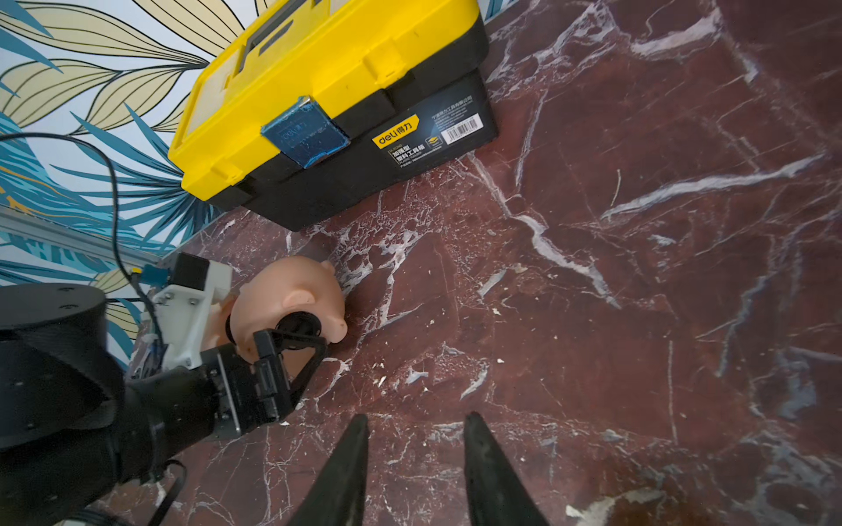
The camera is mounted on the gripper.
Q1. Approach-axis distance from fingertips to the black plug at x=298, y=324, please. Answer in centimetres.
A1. 16.8 cm

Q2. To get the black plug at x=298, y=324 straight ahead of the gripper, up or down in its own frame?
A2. down

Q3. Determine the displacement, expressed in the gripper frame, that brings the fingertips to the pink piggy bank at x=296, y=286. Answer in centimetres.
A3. 12.0 cm left, 6.8 cm down and 19.0 cm forward

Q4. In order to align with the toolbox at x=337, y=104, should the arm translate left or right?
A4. left

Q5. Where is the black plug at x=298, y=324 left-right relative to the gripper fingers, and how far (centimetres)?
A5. 11.4 cm left

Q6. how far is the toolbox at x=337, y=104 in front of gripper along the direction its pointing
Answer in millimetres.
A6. 229 mm

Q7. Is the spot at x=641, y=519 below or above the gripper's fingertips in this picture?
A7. below

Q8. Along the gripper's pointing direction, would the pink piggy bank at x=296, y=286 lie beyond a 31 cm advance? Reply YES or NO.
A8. NO

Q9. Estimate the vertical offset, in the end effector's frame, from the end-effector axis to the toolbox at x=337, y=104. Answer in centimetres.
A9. 8.5 cm up

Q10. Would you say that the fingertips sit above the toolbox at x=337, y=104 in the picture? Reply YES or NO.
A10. NO

